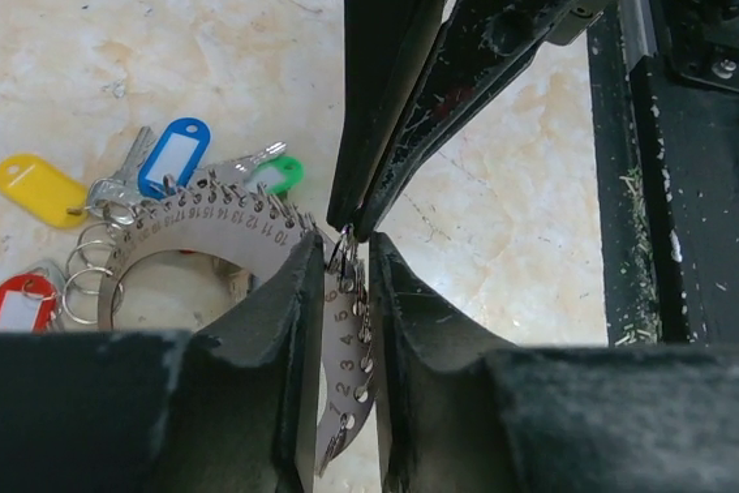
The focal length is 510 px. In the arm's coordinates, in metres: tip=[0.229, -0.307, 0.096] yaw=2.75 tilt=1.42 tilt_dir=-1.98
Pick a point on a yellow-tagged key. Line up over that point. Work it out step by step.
Yellow-tagged key: pixel (26, 179)
Where the gripper would land: (346, 248)
Offset right in the picture ≈ -0.139 m
Offset up in the picture ≈ 0.056 m
Picture right, in the arm's axes = (cos(yaw), sin(yaw)) = (cos(2.75), sin(2.75)) = (-0.924, 0.382)
Picture up, in the arm's axes = (-sin(yaw), cos(yaw)) = (-0.382, -0.924)
Move = offset right × picture right + offset up × picture up = -0.139 × (-0.924, 0.382) + 0.056 × (-0.382, -0.924) = (0.107, -0.105) m
Goal = tip + move = (0.229, -0.307) + (0.107, -0.105) = (0.336, -0.412) m
Length of the move = √(0.107² + (-0.105)²) = 0.150 m
Lined up before the move (within 0.02 m)? 0.150 ≥ 0.02, so no
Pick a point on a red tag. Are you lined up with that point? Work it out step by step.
Red tag: pixel (22, 304)
Where the gripper would land: (346, 248)
Offset right in the picture ≈ -0.125 m
Offset up in the picture ≈ 0.000 m
Picture right, in the arm's axes = (cos(yaw), sin(yaw)) = (cos(2.75), sin(2.75)) = (-0.924, 0.382)
Picture up, in the arm's axes = (-sin(yaw), cos(yaw)) = (-0.382, -0.924)
Move = offset right × picture right + offset up × picture up = -0.125 × (-0.924, 0.382) + 0.000 × (-0.382, -0.924) = (0.116, -0.048) m
Goal = tip + move = (0.229, -0.307) + (0.116, -0.048) = (0.345, -0.355) m
Length of the move = √(0.116² + (-0.048)²) = 0.126 m
Lined up (within 0.02 m)? 0.126 ≥ 0.02, so no
